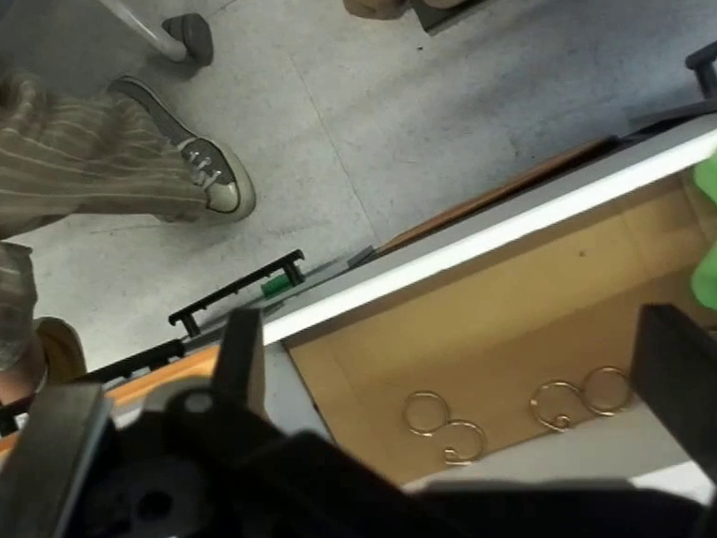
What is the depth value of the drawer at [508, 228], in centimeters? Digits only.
40.0
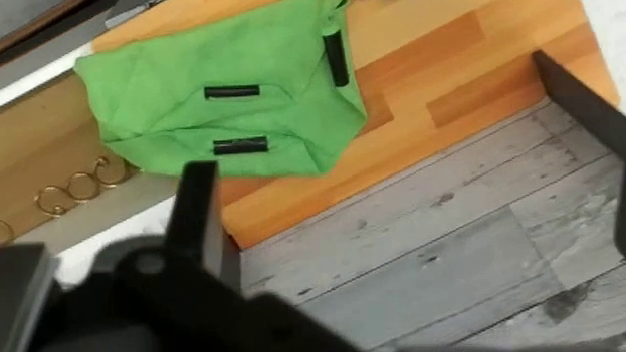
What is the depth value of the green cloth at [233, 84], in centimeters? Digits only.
62.1
